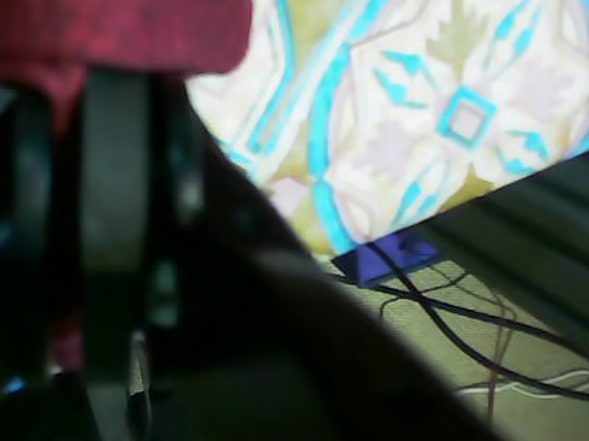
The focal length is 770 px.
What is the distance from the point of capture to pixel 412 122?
0.189m

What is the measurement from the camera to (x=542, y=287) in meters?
0.370

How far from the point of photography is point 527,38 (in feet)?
0.647

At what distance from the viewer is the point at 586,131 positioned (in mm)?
221

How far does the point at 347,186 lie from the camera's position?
0.615ft

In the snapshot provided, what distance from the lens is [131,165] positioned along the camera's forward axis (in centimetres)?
8.8

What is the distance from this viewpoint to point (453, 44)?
0.186 metres

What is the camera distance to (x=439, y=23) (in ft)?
0.597

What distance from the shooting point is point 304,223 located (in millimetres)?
186
